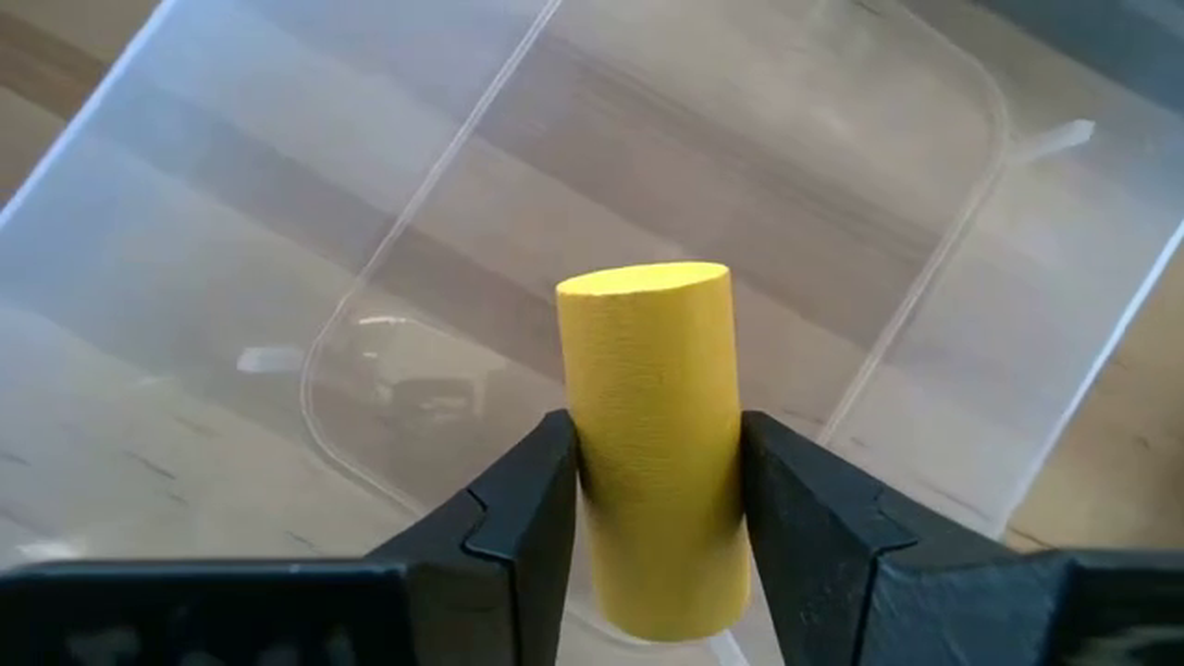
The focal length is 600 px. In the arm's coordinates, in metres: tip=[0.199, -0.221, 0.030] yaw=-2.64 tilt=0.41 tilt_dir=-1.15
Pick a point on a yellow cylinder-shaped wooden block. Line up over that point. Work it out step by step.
Yellow cylinder-shaped wooden block: pixel (650, 441)
Going straight down, the gripper lands at: (662, 436)
Error right in the image: about -0.003 m
Error up in the image: about 0.001 m
Image right, in the arm's axes = (cos(yaw), sin(yaw)) = (cos(-2.64), sin(-2.64)) = (-0.877, -0.481)
Image up, in the arm's axes = (-sin(yaw), cos(yaw)) = (0.481, -0.877)
Move = error right * image right + error up * image up = -0.003 * (-0.877, -0.481) + 0.001 * (0.481, -0.877) = (0.003, 0.001) m
New position = tip + move = (0.199, -0.221) + (0.003, 0.001) = (0.202, -0.220) m
Length of the move = sqrt(0.003^2 + 0.001^2) = 0.003 m
Lined up before moving (within 0.02 m)? 0.003 < 0.02, so yes
